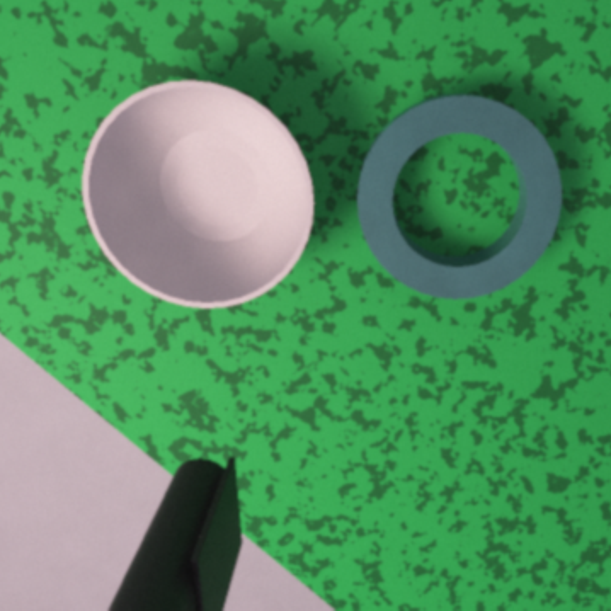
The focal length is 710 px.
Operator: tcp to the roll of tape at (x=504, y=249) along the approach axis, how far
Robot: Approximately 26.7 centimetres
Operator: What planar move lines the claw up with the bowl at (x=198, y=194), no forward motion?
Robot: 11.7 centimetres to the left, then 1.1 centimetres up
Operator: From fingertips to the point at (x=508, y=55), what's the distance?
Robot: Approximately 31.1 centimetres
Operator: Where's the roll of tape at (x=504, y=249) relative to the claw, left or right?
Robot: Right
